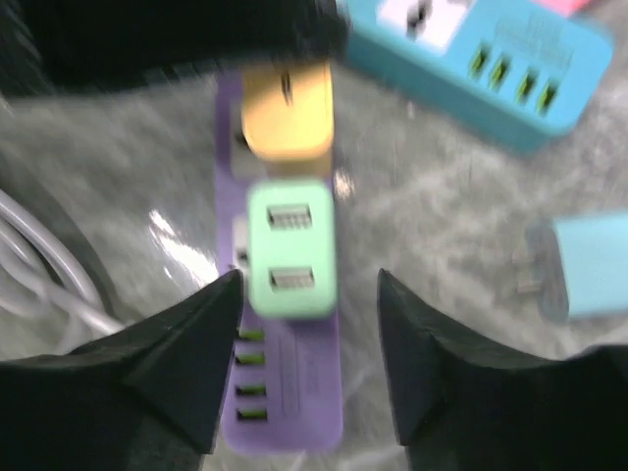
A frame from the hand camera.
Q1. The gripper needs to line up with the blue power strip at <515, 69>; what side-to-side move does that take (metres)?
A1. right: 0.085m

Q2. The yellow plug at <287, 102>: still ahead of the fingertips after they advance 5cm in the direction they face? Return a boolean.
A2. false

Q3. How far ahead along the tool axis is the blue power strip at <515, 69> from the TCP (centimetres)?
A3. 7.3cm

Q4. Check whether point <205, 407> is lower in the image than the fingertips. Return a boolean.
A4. true

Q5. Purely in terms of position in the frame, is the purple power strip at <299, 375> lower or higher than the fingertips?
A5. lower

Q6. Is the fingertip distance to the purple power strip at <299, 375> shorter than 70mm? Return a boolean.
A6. true

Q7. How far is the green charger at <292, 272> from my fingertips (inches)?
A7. 1.5in

